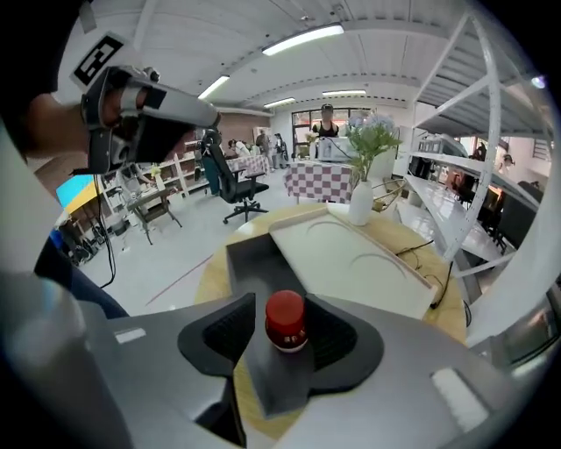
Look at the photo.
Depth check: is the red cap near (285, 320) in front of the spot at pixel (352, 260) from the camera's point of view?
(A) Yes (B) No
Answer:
A
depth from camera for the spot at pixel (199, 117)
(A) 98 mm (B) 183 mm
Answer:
A
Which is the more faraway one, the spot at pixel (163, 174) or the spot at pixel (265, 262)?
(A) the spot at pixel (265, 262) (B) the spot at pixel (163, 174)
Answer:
B
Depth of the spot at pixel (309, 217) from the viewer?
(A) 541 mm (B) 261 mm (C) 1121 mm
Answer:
B
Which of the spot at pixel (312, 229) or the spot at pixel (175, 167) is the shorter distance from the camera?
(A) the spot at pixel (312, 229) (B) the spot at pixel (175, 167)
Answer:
A
